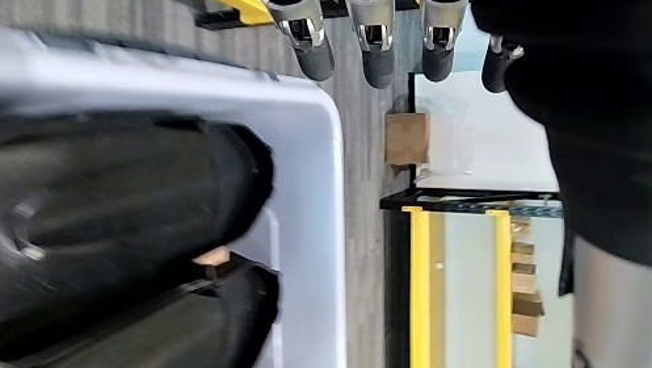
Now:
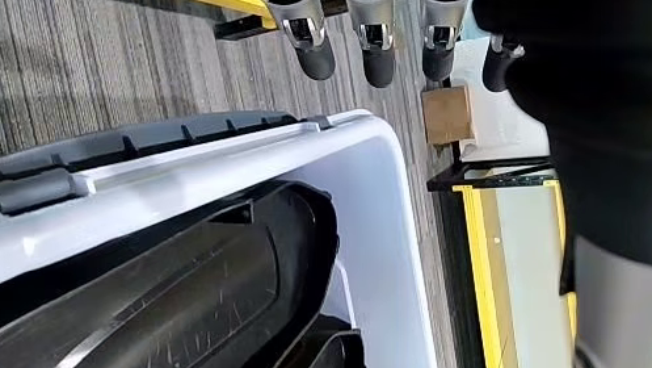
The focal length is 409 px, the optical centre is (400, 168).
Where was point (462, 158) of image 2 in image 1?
[417, 182]
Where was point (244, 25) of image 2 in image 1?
[224, 17]
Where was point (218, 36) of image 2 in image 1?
[197, 23]
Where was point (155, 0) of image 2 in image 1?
out of view
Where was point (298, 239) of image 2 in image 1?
[237, 179]
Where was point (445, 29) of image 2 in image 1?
on the gripper
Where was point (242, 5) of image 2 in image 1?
out of view
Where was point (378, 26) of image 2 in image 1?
on the gripper
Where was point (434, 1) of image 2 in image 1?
on the gripper
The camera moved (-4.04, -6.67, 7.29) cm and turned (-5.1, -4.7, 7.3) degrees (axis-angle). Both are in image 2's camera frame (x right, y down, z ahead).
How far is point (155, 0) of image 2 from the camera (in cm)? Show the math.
Same point in image 1: out of view, so can't triangulate
Estimated depth ~ 60.8 cm
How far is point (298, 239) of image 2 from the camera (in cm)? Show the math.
Same point in image 1: (237, 179)
Lens distortion: small
With the camera's turn undone = (237, 179) rotated by (5.1, 4.7, -7.3) degrees = (275, 161)
Shift in y = 161 - 239 = -78 px
Pixels from centre = 161 - 168 = -7 px
Depth = (focal length * move down - pixels from centre * move ahead) / shift = (409 * (-6.67) - (-7) * 7.29) / (-78) = (-2728.03 - (-51.03)) / (-78) = -2677 / (-78) = 34.3 cm
